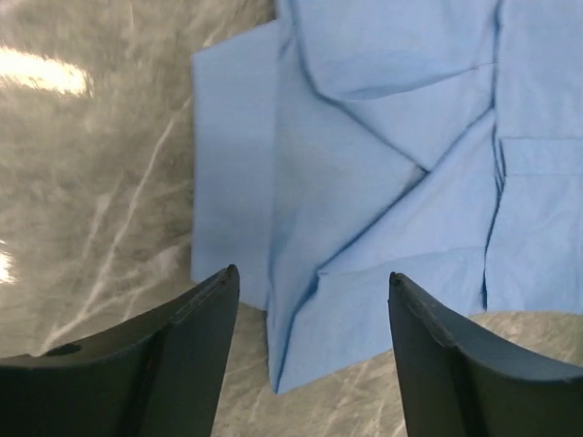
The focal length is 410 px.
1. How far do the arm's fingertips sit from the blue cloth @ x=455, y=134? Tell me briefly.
The blue cloth @ x=455, y=134 sits 20 centimetres from the gripper's fingertips.
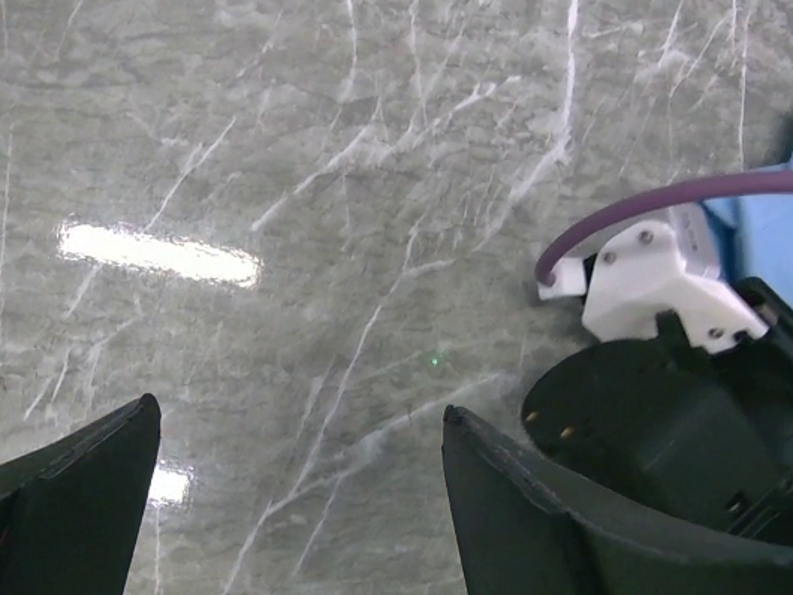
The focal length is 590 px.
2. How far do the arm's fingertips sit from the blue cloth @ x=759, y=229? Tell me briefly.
The blue cloth @ x=759, y=229 sits 30 centimetres from the gripper's fingertips.
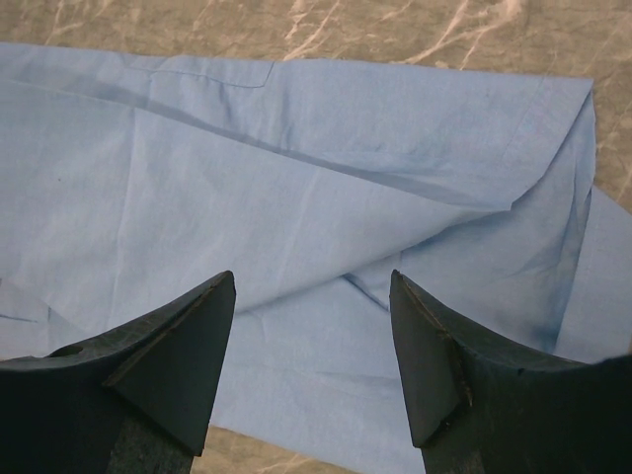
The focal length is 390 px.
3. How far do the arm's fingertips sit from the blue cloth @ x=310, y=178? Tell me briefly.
The blue cloth @ x=310, y=178 sits 12 centimetres from the gripper's fingertips.
